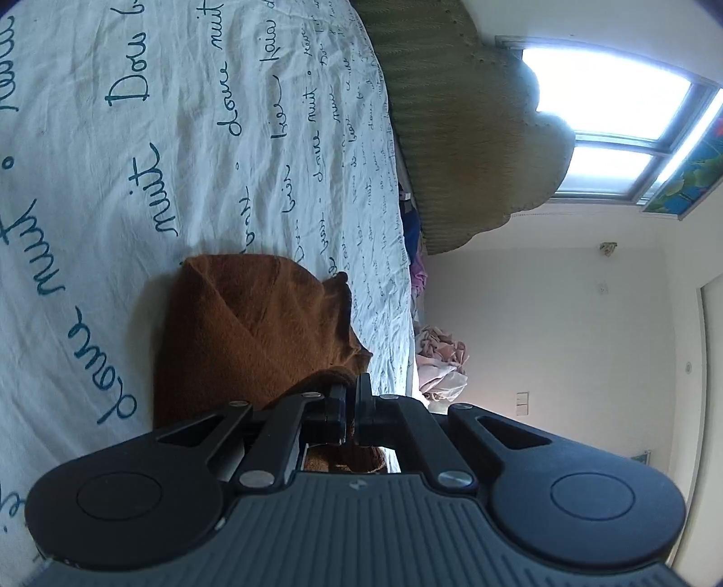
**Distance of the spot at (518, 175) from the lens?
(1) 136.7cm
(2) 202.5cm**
(1) 136.7cm

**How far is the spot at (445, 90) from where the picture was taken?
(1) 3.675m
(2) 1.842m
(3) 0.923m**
(3) 0.923m

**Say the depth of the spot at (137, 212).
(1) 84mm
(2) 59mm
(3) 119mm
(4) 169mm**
(3) 119mm

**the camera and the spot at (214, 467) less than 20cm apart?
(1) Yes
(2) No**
(1) Yes

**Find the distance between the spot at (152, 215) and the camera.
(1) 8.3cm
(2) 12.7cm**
(2) 12.7cm

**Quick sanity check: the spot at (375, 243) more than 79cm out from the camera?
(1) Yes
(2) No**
(2) No

